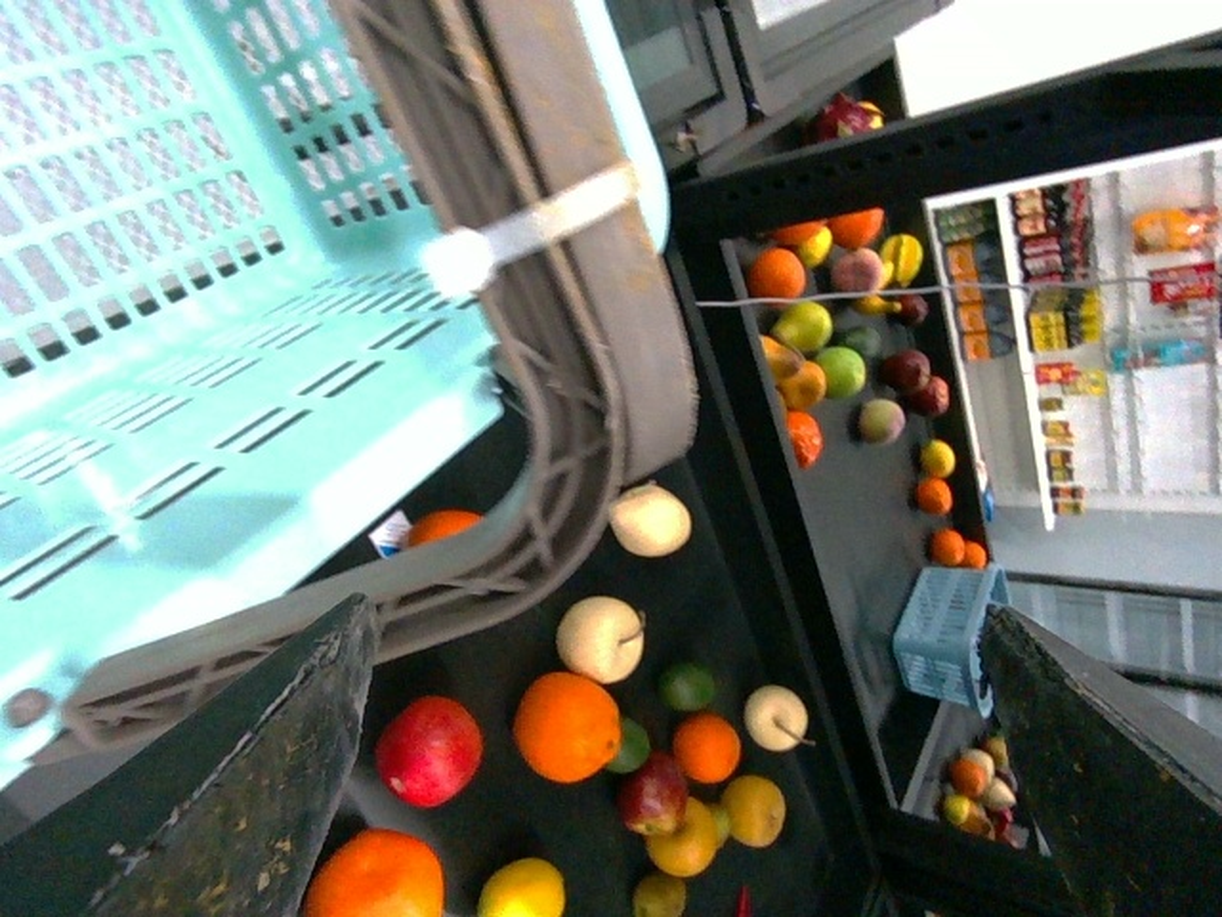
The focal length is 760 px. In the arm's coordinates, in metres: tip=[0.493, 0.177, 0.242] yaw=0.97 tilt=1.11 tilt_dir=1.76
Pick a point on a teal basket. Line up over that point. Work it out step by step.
Teal basket: at (239, 367)
Going straight down, the gripper lands at: (237, 606)
Offset right in the picture ≈ 0.057 m
Offset up in the picture ≈ 0.086 m
Picture right, in the arm's axes = (cos(yaw), sin(yaw)) = (cos(0.97), sin(0.97)) = (0.565, 0.825)
Picture up, in the arm's axes = (-sin(yaw), cos(yaw)) = (-0.825, 0.565)
Move = offset right × picture right + offset up × picture up = 0.057 × (0.565, 0.825) + 0.086 × (-0.825, 0.565) = (-0.039, 0.096) m
Goal = tip + move = (0.493, 0.177) + (-0.039, 0.096) = (0.454, 0.273) m
Distance to move = √((-0.039)² + 0.096²) = 0.104 m
Lined up before the move (within 0.02 m)? 0.104 ≥ 0.02, so no
